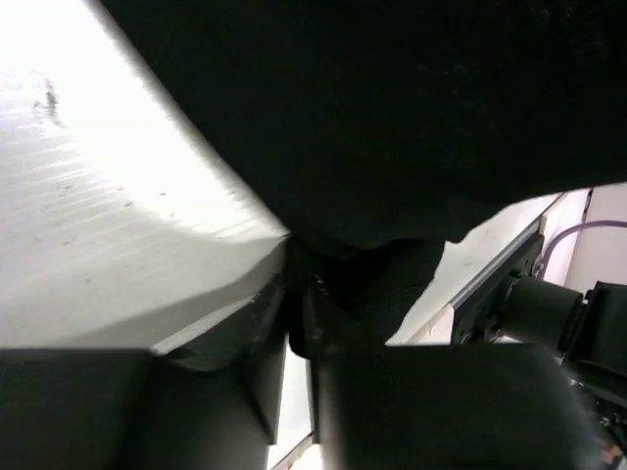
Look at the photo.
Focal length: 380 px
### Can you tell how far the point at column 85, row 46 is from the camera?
3.4 inches

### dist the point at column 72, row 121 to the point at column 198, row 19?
1.6 inches

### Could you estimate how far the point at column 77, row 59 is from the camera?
3.4 inches

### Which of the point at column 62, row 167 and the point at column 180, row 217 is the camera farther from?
The point at column 180, row 217

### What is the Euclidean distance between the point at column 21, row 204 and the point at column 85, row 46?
1.5 inches

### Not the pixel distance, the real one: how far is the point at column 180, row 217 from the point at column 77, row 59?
1.9 inches

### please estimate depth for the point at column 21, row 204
3.4 inches

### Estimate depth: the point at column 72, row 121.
3.5 inches

